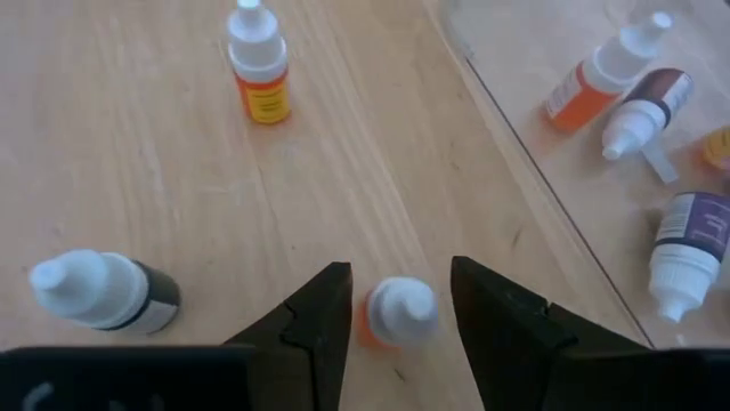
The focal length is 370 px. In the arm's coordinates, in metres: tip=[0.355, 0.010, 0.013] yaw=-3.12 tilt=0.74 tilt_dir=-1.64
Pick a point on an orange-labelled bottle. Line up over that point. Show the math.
Orange-labelled bottle: at (257, 69)
Going straight down, the gripper lands at: (392, 281)
Offset right in the picture ~ -0.046 m
Offset up in the picture ~ 0.058 m
Picture right, in the arm's axes = (cos(yaw), sin(yaw)) = (cos(-3.12), sin(-3.12)) = (-1.000, -0.022)
Picture up, in the arm's axes = (-sin(yaw), cos(yaw)) = (0.022, -1.000)
Move = offset right * picture right + offset up * picture up = -0.046 * (-1.000, -0.022) + 0.058 * (0.022, -1.000) = (0.047, -0.057) m
Target = tip + move = (0.355, 0.010) + (0.047, -0.057) = (0.402, -0.047) m
Distance to move = sqrt(0.047**2 + (-0.057)**2) = 0.074 m
Lined up to begin with (within 0.02 m)? 0.074 >= 0.02, so no
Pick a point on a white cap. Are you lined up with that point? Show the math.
White cap: at (398, 311)
Going straight down, the gripper lands at: (392, 281)
Offset right in the picture ~ -0.005 m
Offset up in the picture ~ -0.015 m
Picture right, in the arm's axes = (cos(yaw), sin(yaw)) = (cos(-3.12), sin(-3.12)) = (-1.000, -0.022)
Picture up, in the arm's axes = (-sin(yaw), cos(yaw)) = (0.022, -1.000)
Move = offset right * picture right + offset up * picture up = -0.005 * (-1.000, -0.022) + (-0.015) * (0.022, -1.000) = (0.005, 0.015) m
Target = tip + move = (0.355, 0.010) + (0.005, 0.015) = (0.360, 0.025) m
Distance to move = sqrt(0.005**2 + 0.015**2) = 0.016 m
Lined up (within 0.02 m)? 0.016 < 0.02, so yes
